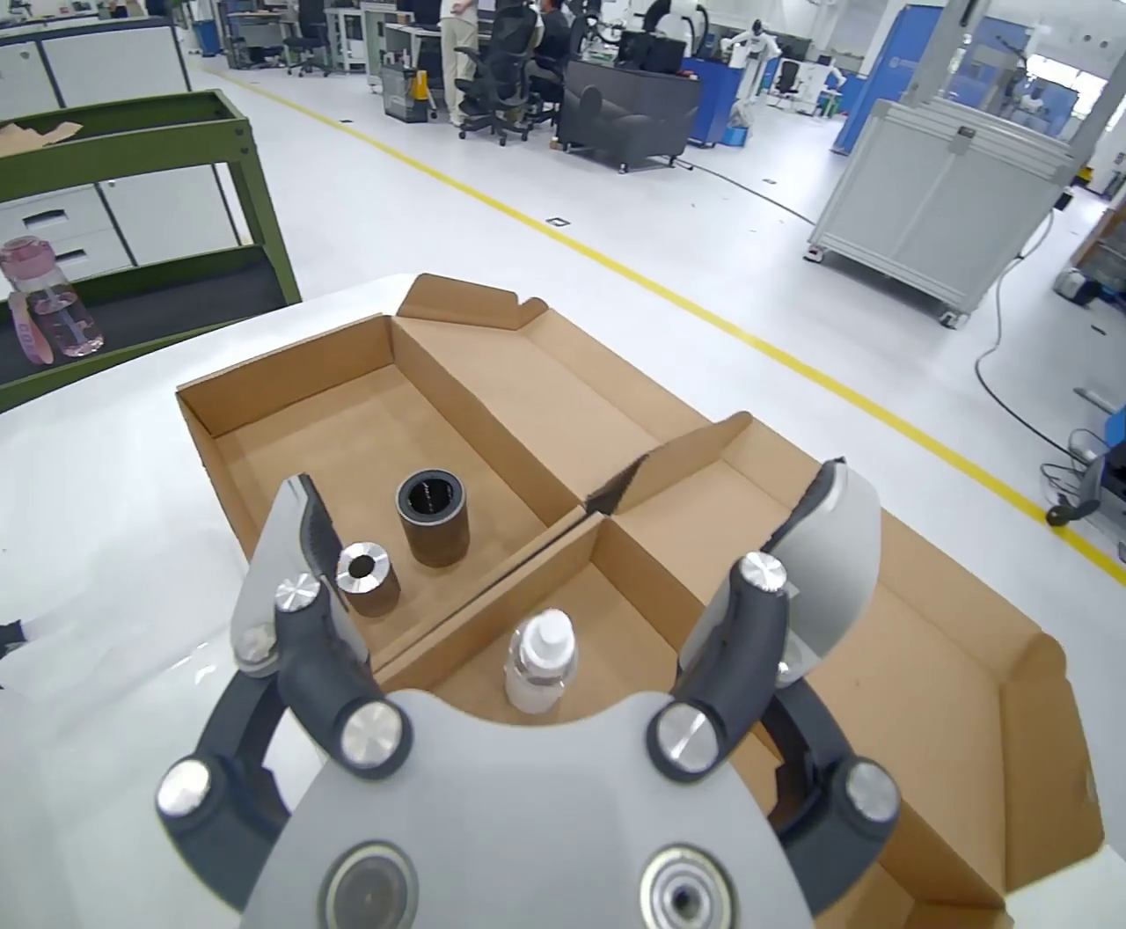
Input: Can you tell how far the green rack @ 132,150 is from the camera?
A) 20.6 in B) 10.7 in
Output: A)
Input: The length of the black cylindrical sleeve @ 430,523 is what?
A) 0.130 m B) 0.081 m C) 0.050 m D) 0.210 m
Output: B)
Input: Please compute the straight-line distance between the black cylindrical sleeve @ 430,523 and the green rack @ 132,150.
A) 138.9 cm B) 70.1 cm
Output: B)
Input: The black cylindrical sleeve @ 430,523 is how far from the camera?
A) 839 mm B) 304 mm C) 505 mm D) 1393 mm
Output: B)
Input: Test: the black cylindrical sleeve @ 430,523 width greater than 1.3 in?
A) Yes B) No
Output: A)
